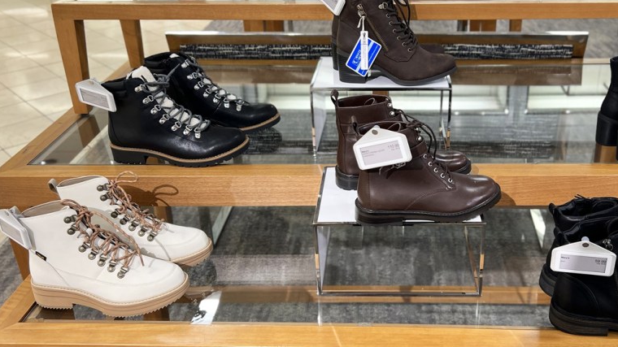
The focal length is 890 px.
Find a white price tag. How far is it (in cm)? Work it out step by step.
Location: (583, 259)
Opposite edges: (551, 257), (615, 262)
Span in pixels = sqrt((615 - 551)**2 + (262 - 257)**2) = 64 px
Real span ~ 10.0 cm
Distance from the camera = focal length * real span / span in pixels = 890 * 10.0 / 64 = 139.1 cm
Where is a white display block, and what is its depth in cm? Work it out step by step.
Location: (345, 219)
Opposite edges: (314, 228), (483, 269)
Span in pixels = sqrt((483 - 314)**2 + (269 - 228)**2) = 174 px
Real span ~ 32.2 cm
Distance from the camera = focal length * real span / span in pixels = 890 * 32.2 / 174 = 164.7 cm
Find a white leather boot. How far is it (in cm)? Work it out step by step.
Location: (135, 219)
Opposite edges: (52, 180), (205, 259)
Span in pixels = sqrt((205 - 52)**2 + (259 - 180)**2) = 172 px
Real span ~ 31.1 cm
Distance from the camera = focal length * real span / span in pixels = 890 * 31.1 / 172 = 160.9 cm
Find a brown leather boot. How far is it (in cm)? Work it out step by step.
Location: (420, 186)
Opposite edges: (359, 180), (498, 196)
Span in pixels = sqrt((498 - 359)**2 + (196 - 180)**2) = 140 px
Real span ~ 24.2 cm
Distance from the camera = focal length * real span / span in pixels = 890 * 24.2 / 140 = 153.8 cm
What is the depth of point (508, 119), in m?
2.015
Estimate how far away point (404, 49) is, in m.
1.800
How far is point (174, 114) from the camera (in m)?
1.745
